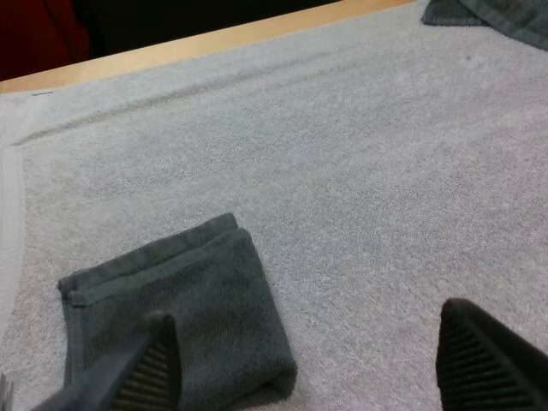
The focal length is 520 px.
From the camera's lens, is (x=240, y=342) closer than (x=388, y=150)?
Yes

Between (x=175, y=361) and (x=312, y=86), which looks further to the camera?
(x=312, y=86)

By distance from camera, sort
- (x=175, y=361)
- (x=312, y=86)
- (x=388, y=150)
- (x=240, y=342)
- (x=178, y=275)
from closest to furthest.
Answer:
(x=175, y=361), (x=240, y=342), (x=178, y=275), (x=388, y=150), (x=312, y=86)

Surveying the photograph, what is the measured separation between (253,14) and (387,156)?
0.585m

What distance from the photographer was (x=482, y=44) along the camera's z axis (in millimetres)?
572

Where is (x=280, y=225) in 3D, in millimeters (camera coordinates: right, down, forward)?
(-4, 9, 425)

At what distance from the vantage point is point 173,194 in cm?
46.4

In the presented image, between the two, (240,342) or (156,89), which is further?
(156,89)

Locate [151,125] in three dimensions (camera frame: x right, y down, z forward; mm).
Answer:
(-137, -92, 538)

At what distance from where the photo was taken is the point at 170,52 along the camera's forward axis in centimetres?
63.6

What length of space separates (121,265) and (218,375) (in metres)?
0.120

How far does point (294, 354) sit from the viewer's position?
345mm

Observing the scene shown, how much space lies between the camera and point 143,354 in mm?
88

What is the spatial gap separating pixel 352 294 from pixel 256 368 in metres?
0.101

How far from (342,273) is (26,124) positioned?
393mm

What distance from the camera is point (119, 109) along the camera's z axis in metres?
0.565

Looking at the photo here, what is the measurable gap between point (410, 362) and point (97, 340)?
0.652 ft

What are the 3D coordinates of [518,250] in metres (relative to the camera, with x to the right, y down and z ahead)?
(0.169, 0.026, 0.380)

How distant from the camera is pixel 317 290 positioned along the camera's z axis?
1.238 feet

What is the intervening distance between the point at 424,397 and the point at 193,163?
0.291 meters

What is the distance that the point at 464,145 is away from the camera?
1.521 ft

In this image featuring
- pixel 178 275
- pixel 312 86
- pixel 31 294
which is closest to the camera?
pixel 178 275

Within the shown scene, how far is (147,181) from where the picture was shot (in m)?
0.479
